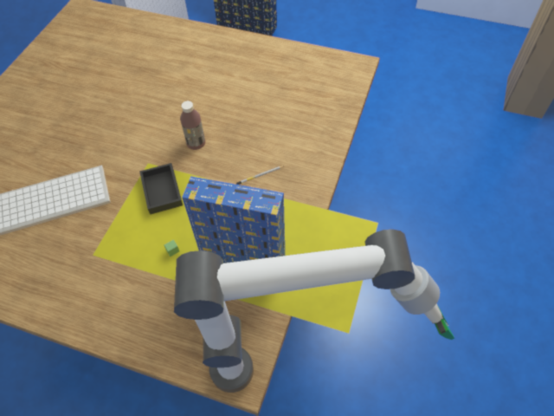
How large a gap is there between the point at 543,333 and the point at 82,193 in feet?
5.284

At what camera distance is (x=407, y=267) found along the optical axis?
0.827 meters

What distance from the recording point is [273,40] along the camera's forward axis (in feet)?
5.693

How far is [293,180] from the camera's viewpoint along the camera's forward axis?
1400 mm

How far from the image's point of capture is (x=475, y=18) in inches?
109.91

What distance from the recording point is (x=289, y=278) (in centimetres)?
77.4

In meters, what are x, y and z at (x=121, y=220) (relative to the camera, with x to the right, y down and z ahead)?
(-0.411, 0.033, 1.342)

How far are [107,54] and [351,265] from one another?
1.294 meters

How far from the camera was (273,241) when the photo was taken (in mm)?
1087

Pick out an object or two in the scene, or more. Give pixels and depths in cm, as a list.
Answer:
- bottle [192,126]: 139.3 cm
- box [235,219]: 104.9 cm

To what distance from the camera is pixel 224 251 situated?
1182 mm

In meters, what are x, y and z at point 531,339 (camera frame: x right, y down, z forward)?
(0.899, 0.464, 1.795)

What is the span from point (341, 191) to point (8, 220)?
4.257 ft

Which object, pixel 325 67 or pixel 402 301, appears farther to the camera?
pixel 325 67

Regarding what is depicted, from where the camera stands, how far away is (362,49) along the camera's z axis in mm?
2678

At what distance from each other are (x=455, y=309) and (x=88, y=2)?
177.0 centimetres

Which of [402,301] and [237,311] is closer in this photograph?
[402,301]

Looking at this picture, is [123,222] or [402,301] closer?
[402,301]
